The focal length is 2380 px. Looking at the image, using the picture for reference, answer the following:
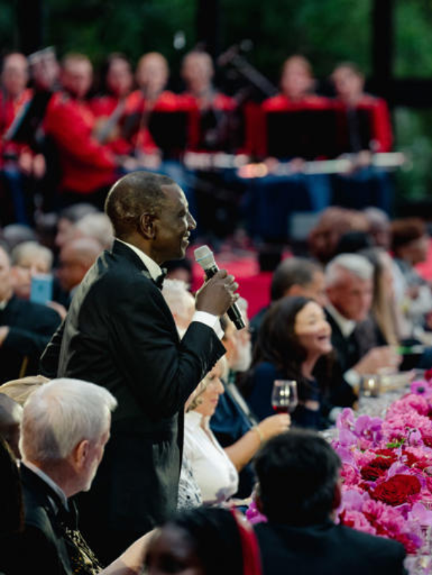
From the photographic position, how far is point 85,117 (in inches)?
773

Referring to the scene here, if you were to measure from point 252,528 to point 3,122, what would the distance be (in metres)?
15.0

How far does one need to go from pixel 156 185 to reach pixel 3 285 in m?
3.82

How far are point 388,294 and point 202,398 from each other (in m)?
6.22

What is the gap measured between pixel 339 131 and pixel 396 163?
4.62ft

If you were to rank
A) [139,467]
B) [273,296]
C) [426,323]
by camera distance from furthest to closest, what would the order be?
[426,323]
[273,296]
[139,467]

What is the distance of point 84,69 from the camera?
62.9ft

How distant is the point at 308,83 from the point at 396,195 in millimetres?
15869

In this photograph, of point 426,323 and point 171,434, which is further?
point 426,323

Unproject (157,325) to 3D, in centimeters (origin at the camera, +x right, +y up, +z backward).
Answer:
(-15, -10, -609)

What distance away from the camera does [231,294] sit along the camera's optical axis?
6150 millimetres

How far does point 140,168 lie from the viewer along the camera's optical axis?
19.1 metres

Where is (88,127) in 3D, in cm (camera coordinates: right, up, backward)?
(-103, 129, -1917)

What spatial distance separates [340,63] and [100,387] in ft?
111

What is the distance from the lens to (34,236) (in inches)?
621

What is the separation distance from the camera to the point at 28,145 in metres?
19.0

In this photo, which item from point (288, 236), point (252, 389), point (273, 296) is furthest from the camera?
point (288, 236)

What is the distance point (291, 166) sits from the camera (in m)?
21.7

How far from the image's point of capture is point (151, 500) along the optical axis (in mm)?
6225

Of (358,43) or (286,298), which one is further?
(358,43)

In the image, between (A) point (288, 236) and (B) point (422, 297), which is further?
(A) point (288, 236)

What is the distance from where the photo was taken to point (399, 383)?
1041 cm

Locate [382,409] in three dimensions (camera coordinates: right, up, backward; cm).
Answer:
(63, -46, -904)
